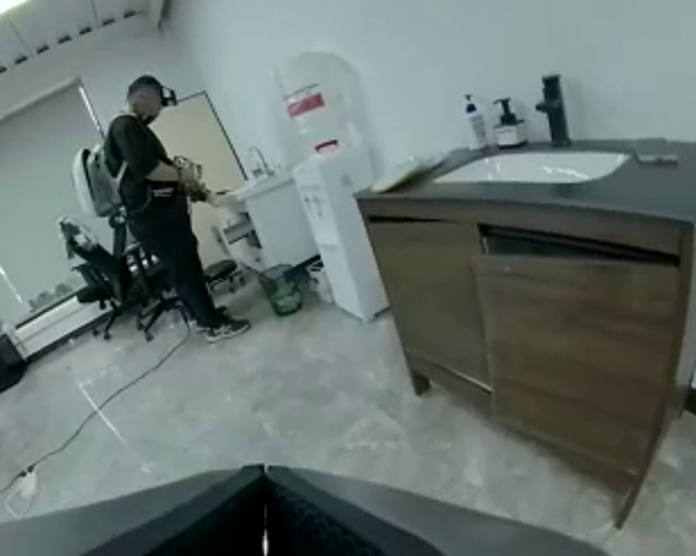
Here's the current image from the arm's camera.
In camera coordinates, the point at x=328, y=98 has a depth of 1468 mm.
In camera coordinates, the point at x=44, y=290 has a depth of 2882 mm.
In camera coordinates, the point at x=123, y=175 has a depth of 1538 mm.
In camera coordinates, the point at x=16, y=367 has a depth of 2498 mm.
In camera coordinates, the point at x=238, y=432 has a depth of 1267 mm.
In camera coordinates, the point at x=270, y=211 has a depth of 2148 mm.
